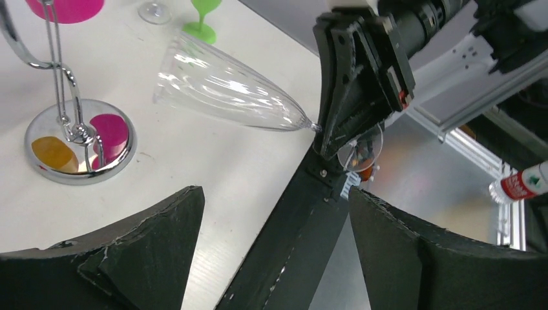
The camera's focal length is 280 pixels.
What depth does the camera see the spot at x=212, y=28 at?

0.648 metres

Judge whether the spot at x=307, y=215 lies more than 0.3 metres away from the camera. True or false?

True

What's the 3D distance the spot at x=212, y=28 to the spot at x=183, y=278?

0.644 metres

